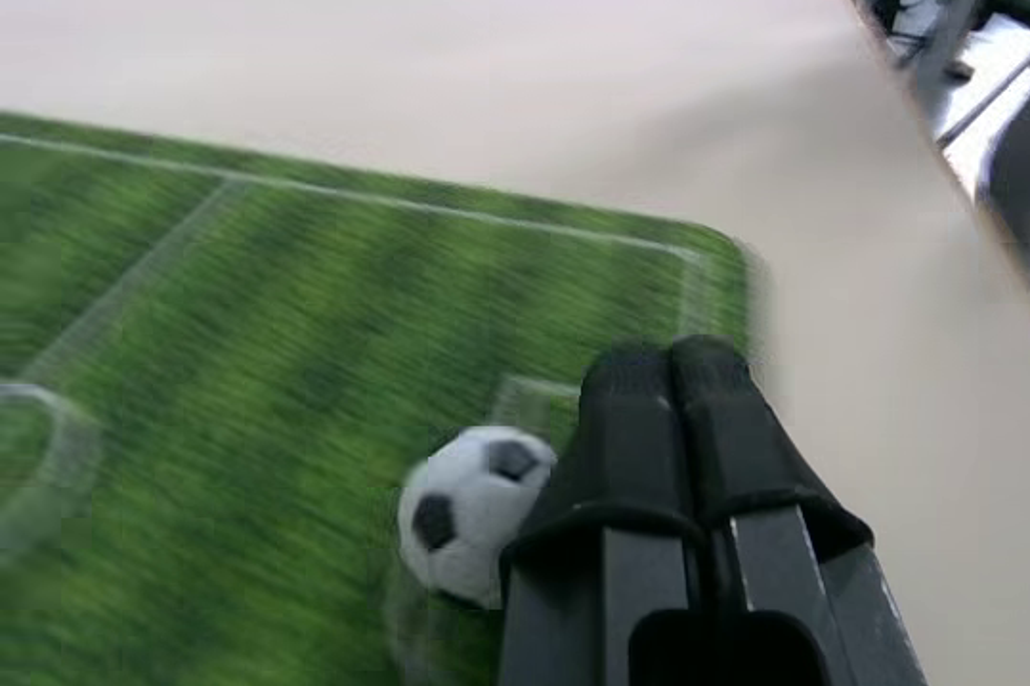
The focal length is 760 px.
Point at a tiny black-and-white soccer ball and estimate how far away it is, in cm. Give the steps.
Position in the image: (472, 505)
Edges: (434, 589), (497, 427)
Size in the image = sqrt((497 - 434)**2 + (589 - 427)**2) = 174 px
Physical size ~ 2.3 cm
Distance = focal length * physical size / size in the image = 760 * 2.3 / 174 = 10.0 cm
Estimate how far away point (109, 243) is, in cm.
15.7
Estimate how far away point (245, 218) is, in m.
0.168
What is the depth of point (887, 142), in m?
0.236
